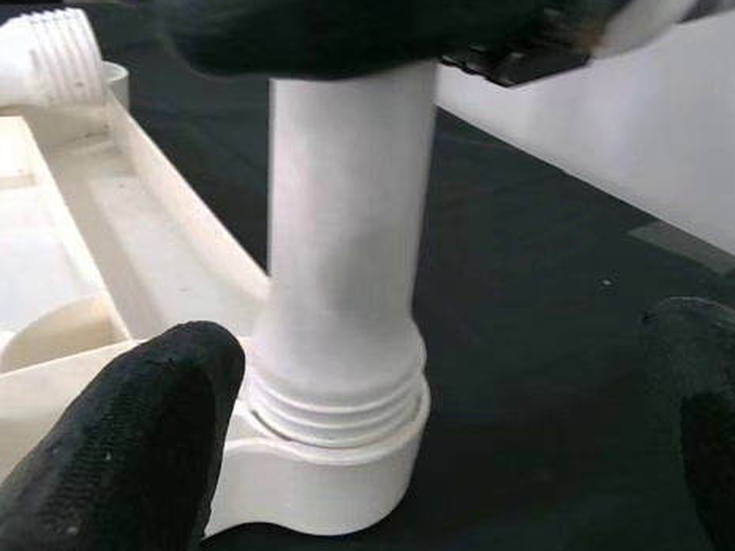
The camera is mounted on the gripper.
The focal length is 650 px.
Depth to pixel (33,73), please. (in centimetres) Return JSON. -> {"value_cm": 36.0}
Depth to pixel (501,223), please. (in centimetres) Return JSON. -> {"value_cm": 40.3}
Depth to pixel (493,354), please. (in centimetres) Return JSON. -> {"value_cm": 28.9}
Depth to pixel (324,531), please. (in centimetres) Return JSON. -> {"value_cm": 20.0}
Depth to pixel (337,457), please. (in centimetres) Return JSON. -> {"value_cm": 18.9}
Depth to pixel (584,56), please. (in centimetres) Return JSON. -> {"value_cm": 14.2}
